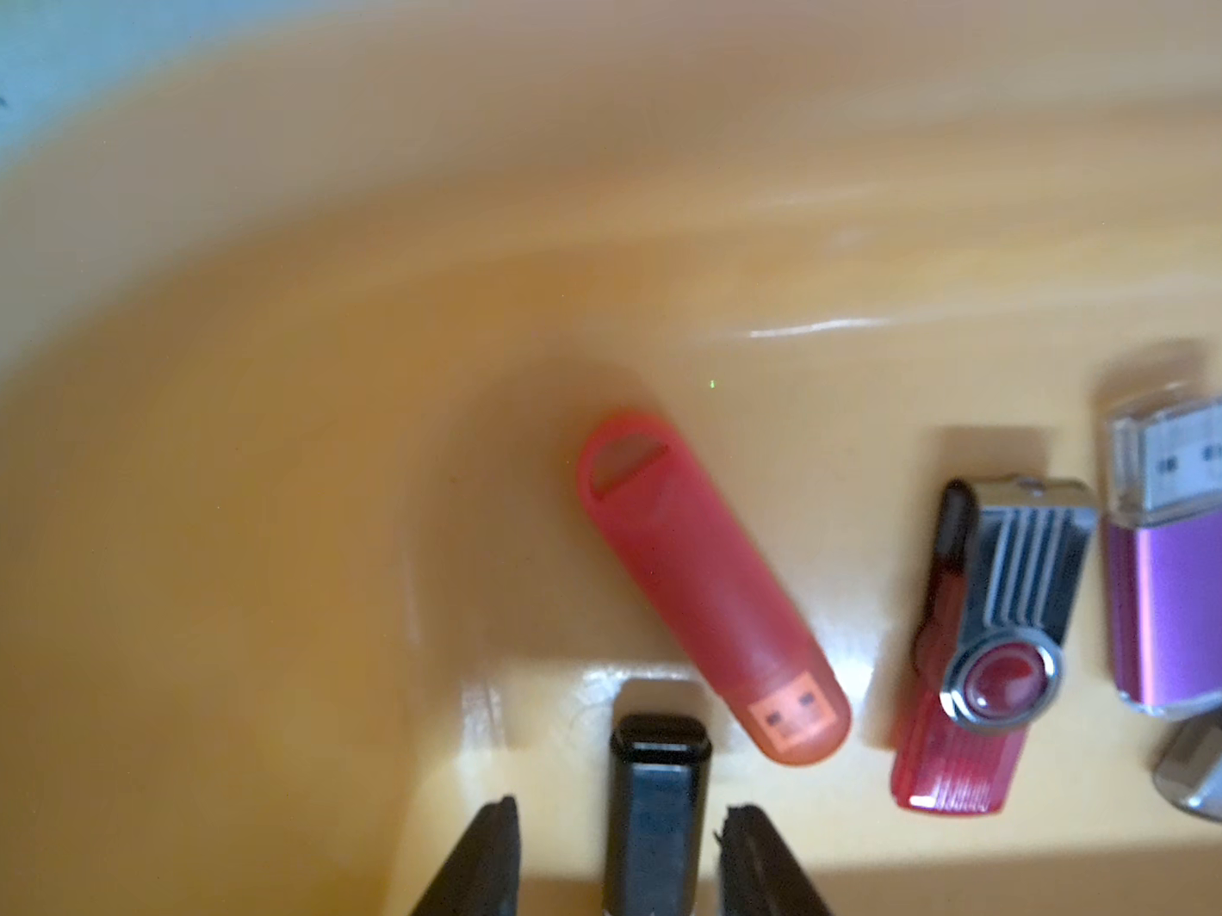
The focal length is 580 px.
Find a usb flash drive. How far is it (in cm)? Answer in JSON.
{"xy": [1172, 532], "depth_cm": 8.4}
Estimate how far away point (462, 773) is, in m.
0.107
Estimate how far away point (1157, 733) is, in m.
0.106
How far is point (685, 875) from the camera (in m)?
0.109
